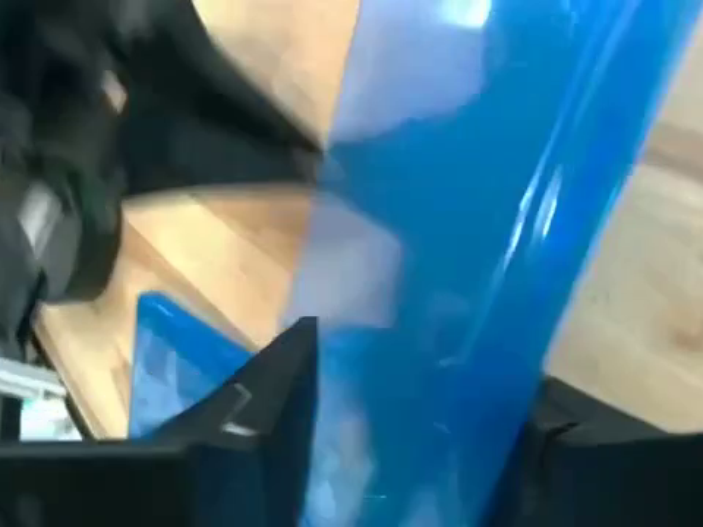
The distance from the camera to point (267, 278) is 218 millimetres.
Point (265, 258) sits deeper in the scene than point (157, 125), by 63 millimetres.
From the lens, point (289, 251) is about 207 millimetres away.
